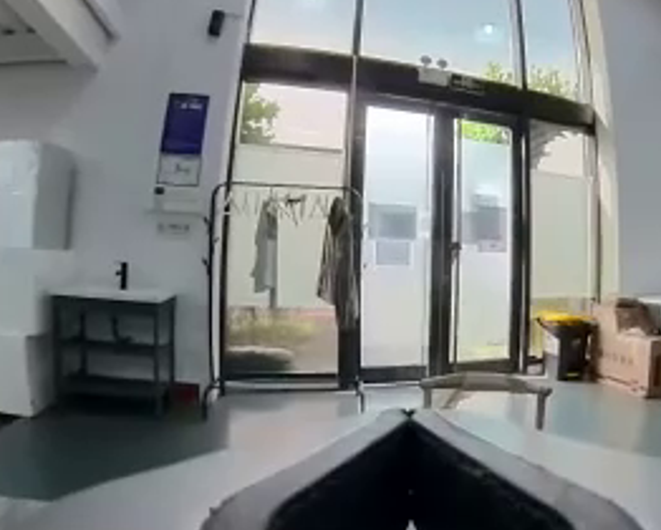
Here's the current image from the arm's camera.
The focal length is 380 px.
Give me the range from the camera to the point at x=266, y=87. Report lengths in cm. Approximately 282.6 centimeters
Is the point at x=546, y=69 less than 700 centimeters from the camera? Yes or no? Yes
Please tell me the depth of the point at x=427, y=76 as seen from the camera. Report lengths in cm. Approximately 291.2 centimeters
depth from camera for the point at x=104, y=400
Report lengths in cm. Approximately 240.8 centimeters
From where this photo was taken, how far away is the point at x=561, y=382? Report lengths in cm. Approximately 278.3 centimeters
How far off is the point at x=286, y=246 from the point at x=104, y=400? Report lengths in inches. Approximately 64.3 inches
